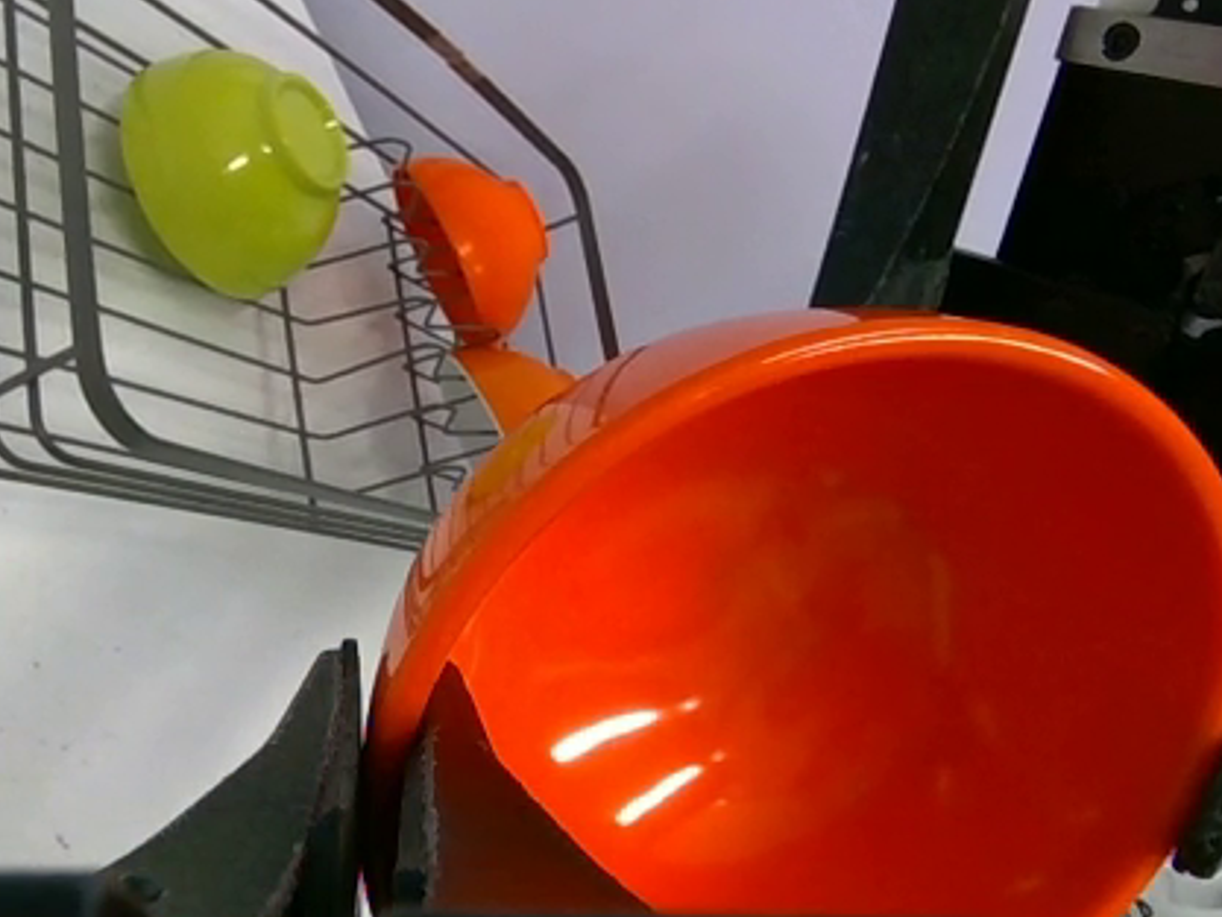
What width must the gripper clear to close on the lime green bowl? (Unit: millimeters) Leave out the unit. 91
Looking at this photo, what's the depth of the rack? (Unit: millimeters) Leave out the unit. 590
